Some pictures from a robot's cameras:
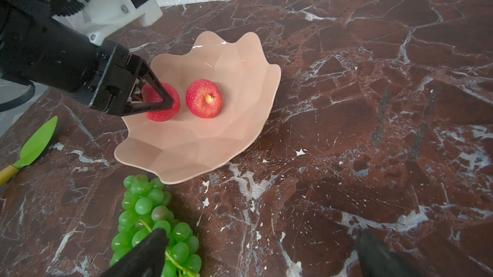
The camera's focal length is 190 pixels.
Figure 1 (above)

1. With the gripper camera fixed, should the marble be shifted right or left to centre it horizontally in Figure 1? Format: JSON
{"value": "left"}
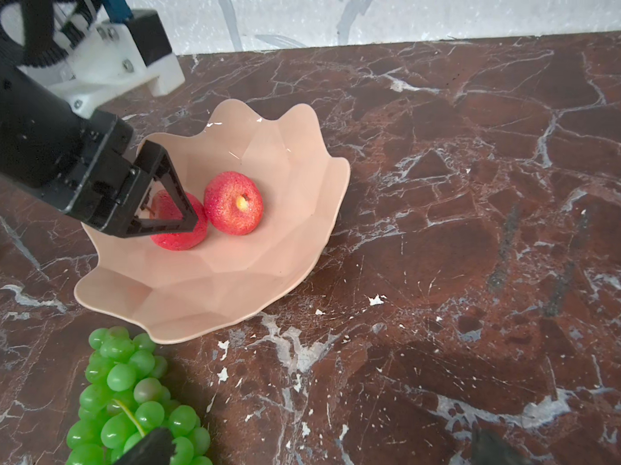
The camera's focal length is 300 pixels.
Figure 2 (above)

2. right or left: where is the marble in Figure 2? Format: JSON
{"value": "right"}
